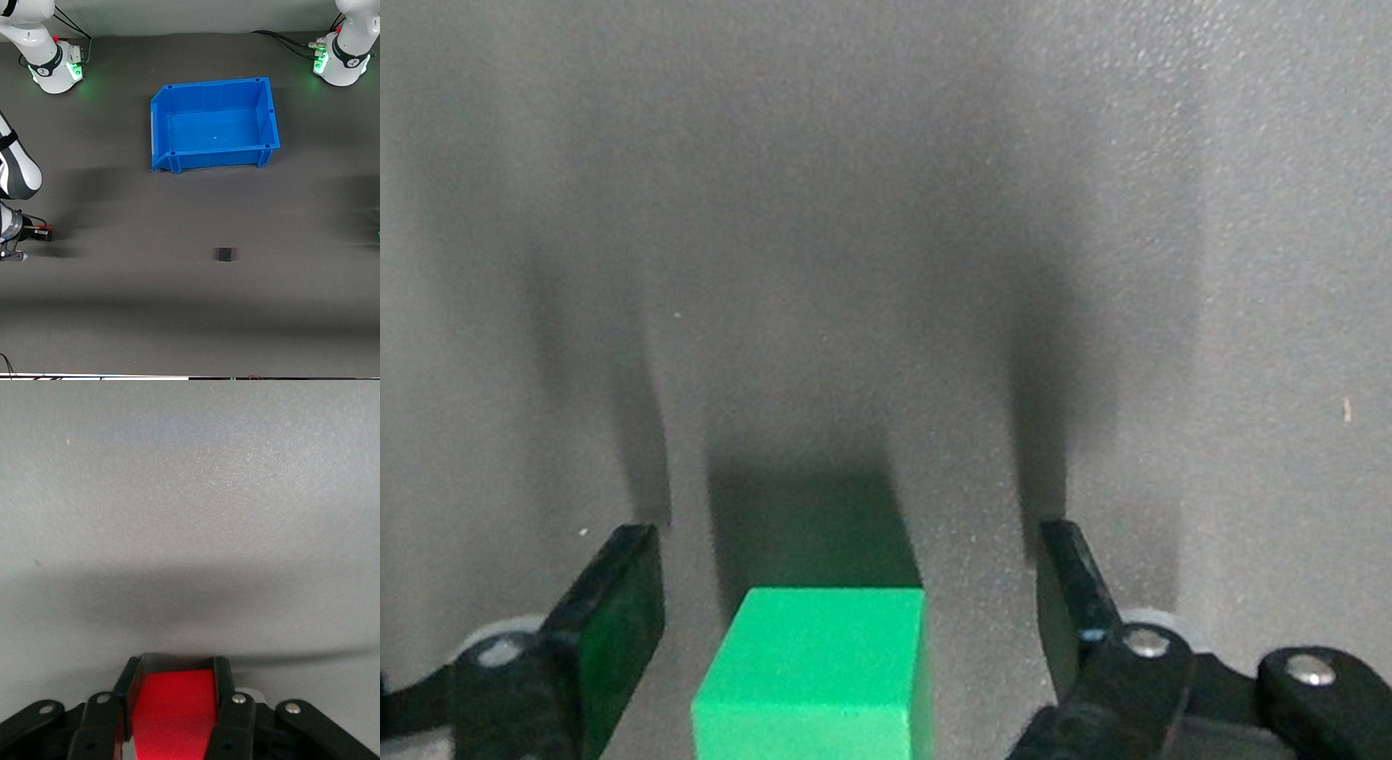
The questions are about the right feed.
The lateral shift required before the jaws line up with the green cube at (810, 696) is 0.4 centimetres to the left.
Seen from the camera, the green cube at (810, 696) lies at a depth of 13.0 centimetres.
